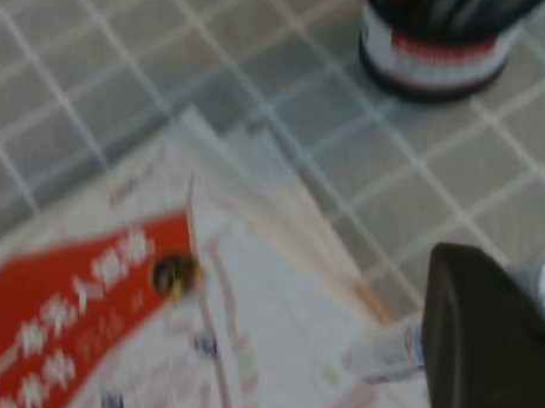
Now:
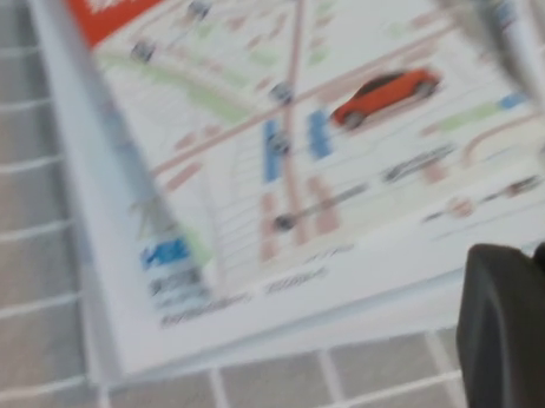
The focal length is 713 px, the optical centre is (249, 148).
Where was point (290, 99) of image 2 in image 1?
out of view
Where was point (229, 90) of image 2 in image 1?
out of view
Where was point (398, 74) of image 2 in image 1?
out of view
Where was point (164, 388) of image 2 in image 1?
out of view
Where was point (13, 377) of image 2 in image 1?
out of view
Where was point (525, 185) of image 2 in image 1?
out of view
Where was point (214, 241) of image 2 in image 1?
out of view
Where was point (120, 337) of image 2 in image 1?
out of view
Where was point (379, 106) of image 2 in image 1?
out of view
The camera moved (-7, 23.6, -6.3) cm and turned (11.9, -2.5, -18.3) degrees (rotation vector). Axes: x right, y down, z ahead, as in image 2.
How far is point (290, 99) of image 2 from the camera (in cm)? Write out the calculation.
Match in image 1: out of view, so can't triangulate
Depth ~ 33.8 cm
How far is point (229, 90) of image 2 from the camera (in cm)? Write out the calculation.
Match in image 1: out of view, so can't triangulate
Depth ~ 34.3 cm
